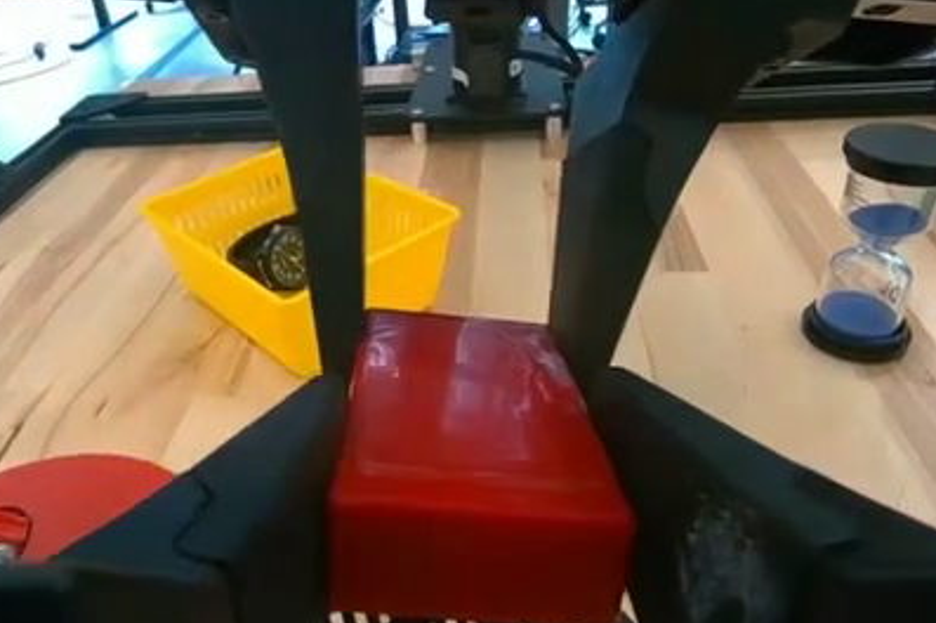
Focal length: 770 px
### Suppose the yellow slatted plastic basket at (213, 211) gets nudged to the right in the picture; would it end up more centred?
Yes.

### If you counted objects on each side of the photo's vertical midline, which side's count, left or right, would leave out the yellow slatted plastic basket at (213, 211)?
Right.

